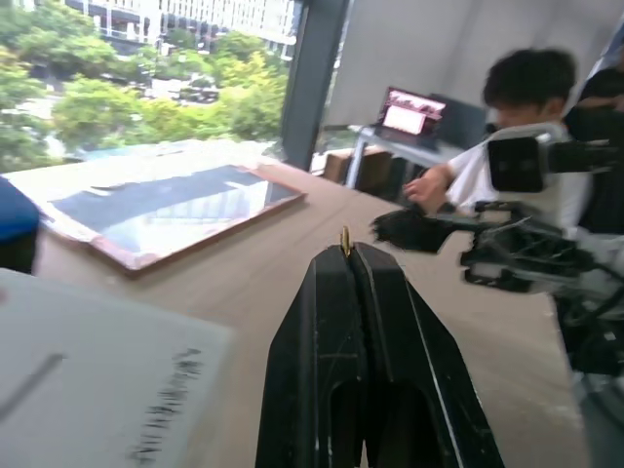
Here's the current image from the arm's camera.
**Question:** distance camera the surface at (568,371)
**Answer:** ~43.4 centimetres

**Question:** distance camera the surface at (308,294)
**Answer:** ~7.4 centimetres

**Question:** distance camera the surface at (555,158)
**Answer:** ~24.2 centimetres

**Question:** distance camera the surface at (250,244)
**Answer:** ~50.9 centimetres

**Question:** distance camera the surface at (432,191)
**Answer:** ~98.5 centimetres

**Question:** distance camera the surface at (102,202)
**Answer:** ~48.5 centimetres

